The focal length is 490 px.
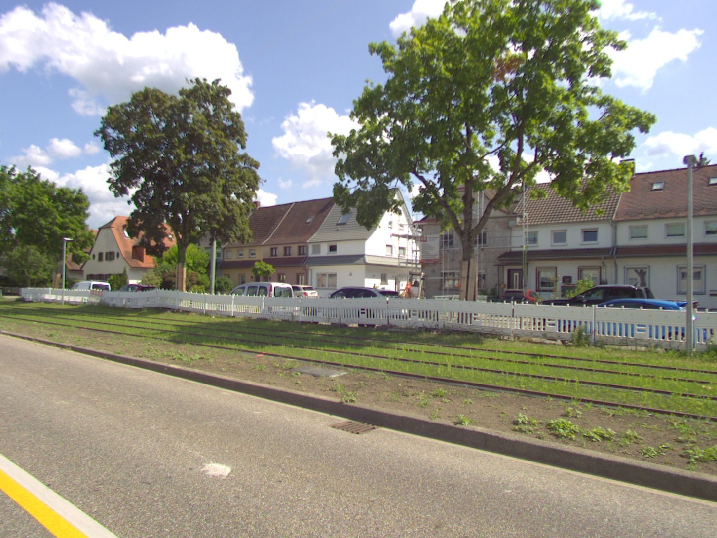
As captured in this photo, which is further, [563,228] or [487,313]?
[563,228]

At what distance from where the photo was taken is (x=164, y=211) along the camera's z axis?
95.7 ft

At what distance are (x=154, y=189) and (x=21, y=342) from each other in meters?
18.5

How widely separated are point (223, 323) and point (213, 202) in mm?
6790

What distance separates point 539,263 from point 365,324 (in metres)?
18.6

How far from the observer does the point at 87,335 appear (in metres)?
14.4

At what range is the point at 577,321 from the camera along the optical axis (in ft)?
45.2

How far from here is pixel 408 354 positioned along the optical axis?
11444mm

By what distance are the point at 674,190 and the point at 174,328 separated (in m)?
29.2

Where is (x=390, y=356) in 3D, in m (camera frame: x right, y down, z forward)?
(0.69, 1.89, 11.08)

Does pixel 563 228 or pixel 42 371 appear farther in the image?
pixel 563 228

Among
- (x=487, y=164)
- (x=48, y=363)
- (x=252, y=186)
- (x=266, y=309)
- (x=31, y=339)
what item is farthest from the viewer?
(x=252, y=186)

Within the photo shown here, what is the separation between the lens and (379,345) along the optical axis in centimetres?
1315

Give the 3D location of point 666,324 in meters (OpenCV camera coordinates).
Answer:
(7.50, 1.33, 12.44)

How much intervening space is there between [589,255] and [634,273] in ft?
8.41

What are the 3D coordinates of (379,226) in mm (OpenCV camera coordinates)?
(853, -1710, 20342)

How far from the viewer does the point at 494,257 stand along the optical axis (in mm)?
34156

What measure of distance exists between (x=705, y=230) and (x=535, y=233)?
8819 millimetres

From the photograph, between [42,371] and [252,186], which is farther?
[252,186]

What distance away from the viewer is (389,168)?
1794 centimetres

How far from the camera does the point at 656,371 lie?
9683 mm

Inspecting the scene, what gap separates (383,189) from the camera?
1751cm

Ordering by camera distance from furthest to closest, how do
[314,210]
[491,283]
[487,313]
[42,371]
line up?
[314,210] → [491,283] → [487,313] → [42,371]
